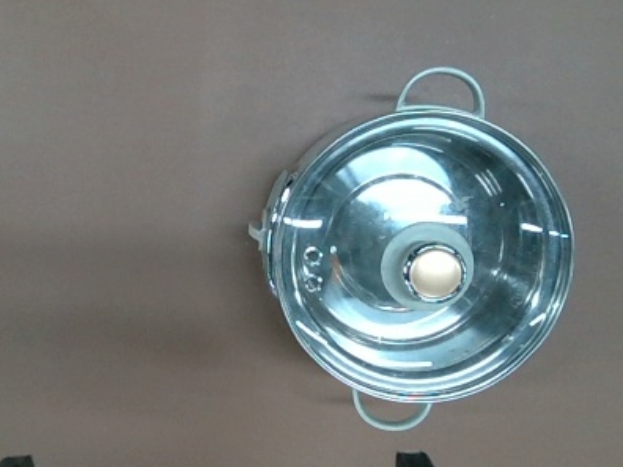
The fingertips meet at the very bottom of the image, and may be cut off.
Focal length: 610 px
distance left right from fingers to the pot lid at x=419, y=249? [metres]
0.131 metres to the right

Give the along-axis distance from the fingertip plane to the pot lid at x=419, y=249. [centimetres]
28.3 centimetres

